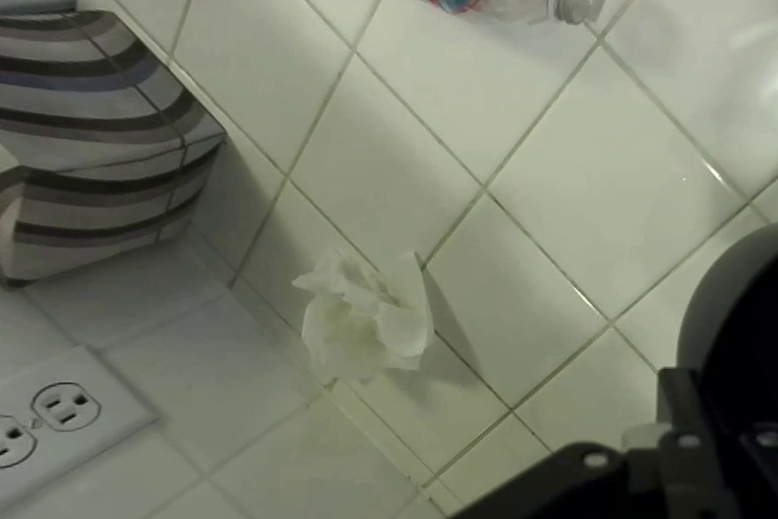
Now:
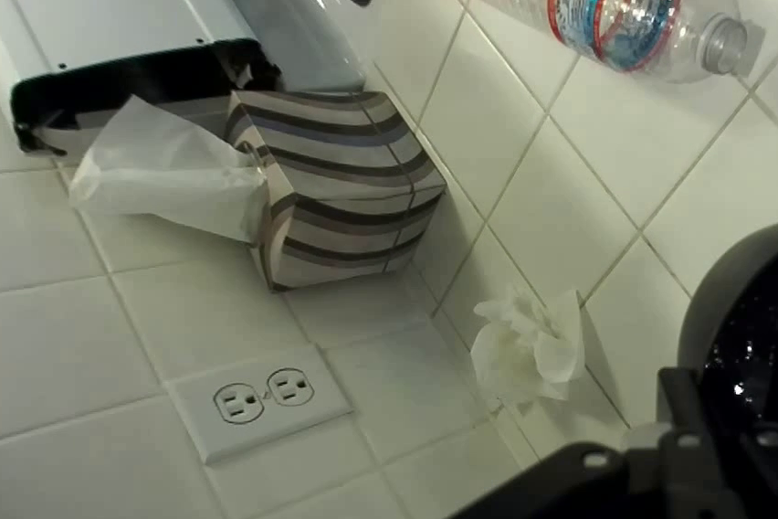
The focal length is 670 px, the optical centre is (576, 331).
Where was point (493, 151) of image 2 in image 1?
[286, 92]
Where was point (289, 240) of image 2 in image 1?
[22, 226]
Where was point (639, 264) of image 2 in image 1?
[486, 222]
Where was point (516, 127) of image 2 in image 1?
[312, 64]
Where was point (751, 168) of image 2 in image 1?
[605, 121]
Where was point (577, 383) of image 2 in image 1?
[429, 351]
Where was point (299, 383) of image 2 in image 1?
[78, 398]
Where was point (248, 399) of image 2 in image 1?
[11, 434]
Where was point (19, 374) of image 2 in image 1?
out of view
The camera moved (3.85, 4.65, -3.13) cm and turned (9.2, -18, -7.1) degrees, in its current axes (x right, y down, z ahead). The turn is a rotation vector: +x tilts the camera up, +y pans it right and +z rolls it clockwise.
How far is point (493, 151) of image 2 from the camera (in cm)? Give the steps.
Match in image 1: (286, 92)
Lens distortion: small
Without the rotation = (286, 92) rotated by (-9.2, 18, 7.1) degrees = (541, 203)
Parallax in y = 203 - 151 = 52 px
Pixels from centre = 203 - 331 = -128 px
Depth = (focal length * move down - pixels from centre * move ahead) / parallax = (670 * 4.65 - (-128) * (-3.13)) / 52 = (3115.5 - 400.64) / 52 = 2714.86 / 52 = 52.2 cm
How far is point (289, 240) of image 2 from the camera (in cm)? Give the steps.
Match in image 1: (22, 226)
Lens distortion: small
Without the rotation = (22, 226) rotated by (-9.2, 18, 7.1) degrees = (324, 300)
Parallax in y = 300 - 240 = 60 px
Pixels from centre = 300 - 331 = -31 px
Depth = (focal length * move down - pixels from centre * move ahead) / parallax = (670 * 4.65 - (-31) * (-3.13)) / 60 = (3115.5 - 97.03) / 60 = 3018.47 / 60 = 50.3 cm
